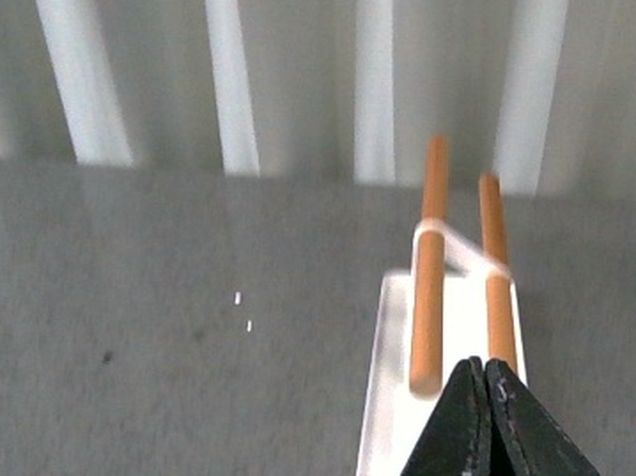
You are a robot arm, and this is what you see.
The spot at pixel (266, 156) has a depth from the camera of 732 mm.
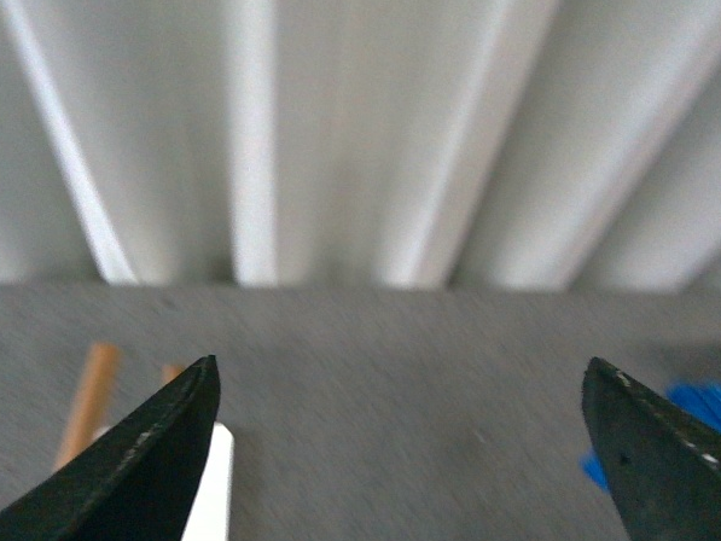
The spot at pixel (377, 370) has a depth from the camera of 473 mm.
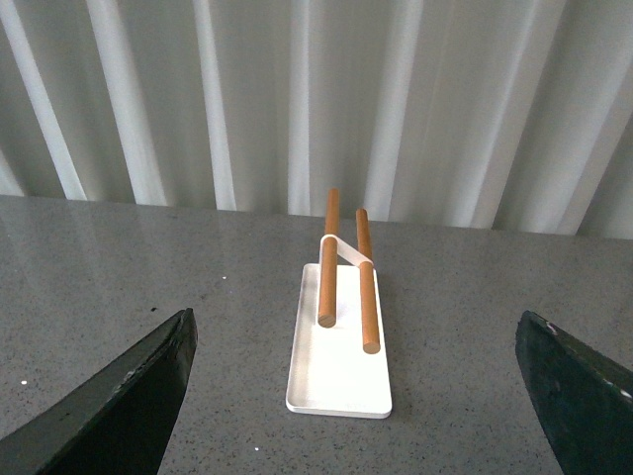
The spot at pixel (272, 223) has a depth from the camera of 719 mm.
